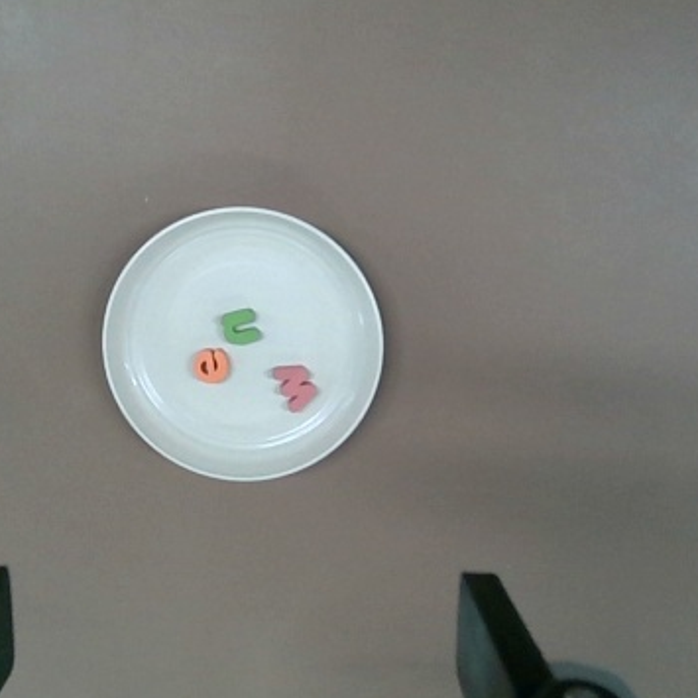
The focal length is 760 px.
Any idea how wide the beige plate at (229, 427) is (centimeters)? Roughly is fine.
20
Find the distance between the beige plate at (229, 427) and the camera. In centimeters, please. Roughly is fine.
57
